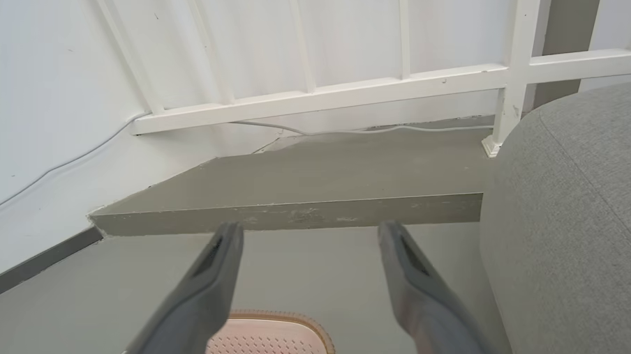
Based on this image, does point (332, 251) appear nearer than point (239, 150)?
Yes

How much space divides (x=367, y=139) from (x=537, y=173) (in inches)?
23.46

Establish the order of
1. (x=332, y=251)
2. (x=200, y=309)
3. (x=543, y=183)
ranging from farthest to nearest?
(x=332, y=251) → (x=543, y=183) → (x=200, y=309)

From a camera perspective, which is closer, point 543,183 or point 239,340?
point 543,183

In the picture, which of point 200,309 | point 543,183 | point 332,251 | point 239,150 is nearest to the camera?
point 200,309

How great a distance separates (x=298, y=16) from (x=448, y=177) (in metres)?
0.436

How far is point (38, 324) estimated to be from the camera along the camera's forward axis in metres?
0.680

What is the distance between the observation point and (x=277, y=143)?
3.322ft

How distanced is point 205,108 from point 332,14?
0.350 m

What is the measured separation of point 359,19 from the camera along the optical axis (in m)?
0.739

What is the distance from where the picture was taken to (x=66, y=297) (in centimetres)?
73.4

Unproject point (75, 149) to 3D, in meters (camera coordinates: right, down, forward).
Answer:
(-0.579, -0.067, 0.795)

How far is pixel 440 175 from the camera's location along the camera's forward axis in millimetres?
733

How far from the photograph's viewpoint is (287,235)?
0.772 m

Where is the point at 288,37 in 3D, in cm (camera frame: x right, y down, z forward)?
(-6.0, -30.9, 78.5)

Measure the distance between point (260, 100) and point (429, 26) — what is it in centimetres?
39.2

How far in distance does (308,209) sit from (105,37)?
0.598 m

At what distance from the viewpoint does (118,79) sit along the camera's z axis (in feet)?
2.632

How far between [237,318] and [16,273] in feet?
2.473

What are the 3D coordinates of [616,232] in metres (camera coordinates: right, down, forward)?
(0.213, 0.039, 0.243)

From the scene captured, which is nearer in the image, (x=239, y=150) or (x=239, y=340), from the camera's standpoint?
(x=239, y=340)

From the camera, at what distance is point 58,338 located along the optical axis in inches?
25.13

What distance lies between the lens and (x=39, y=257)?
823 mm
